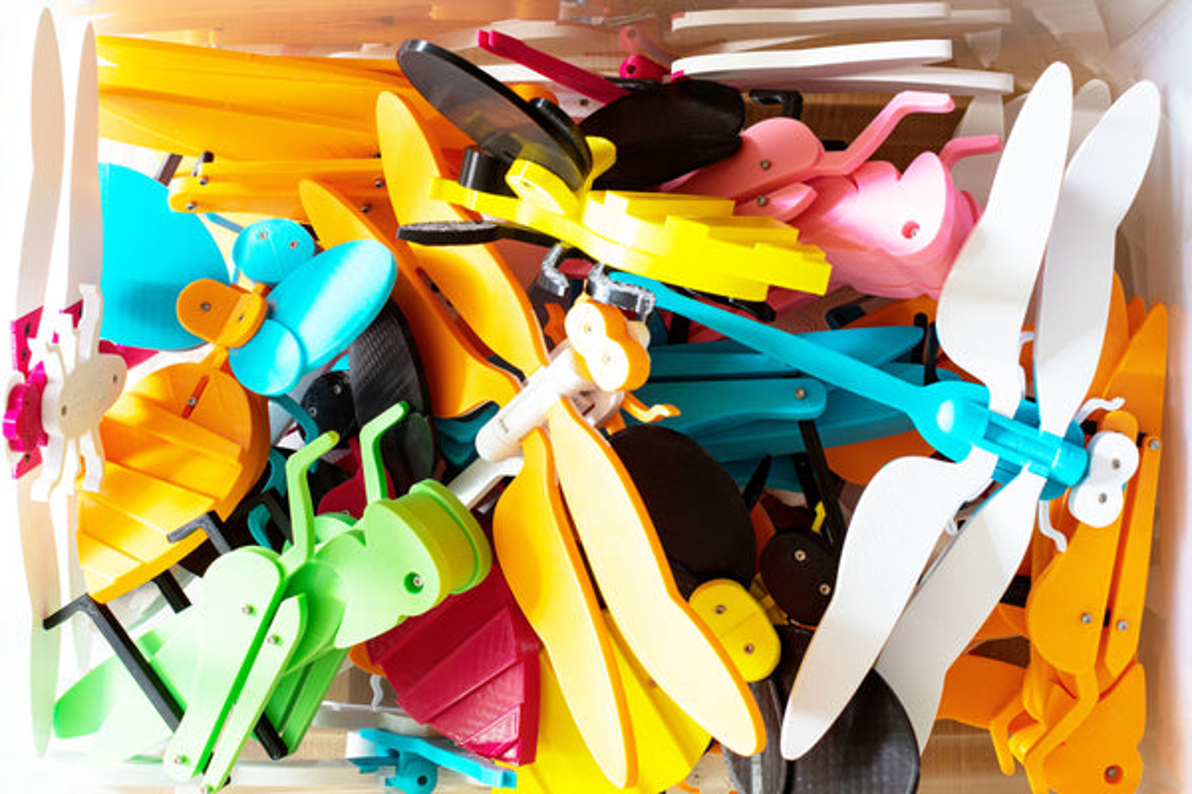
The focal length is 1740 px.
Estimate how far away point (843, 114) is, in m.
0.537
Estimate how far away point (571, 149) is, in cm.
40.2
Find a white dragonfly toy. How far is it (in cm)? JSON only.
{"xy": [976, 409], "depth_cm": 42.0}
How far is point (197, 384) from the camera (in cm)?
47.1
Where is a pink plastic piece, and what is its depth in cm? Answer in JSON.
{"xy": [857, 199], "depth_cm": 45.2}
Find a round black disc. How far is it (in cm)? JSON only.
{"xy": [495, 112], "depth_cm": 39.8}
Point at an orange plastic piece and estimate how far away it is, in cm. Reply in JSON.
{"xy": [575, 465], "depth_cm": 40.7}
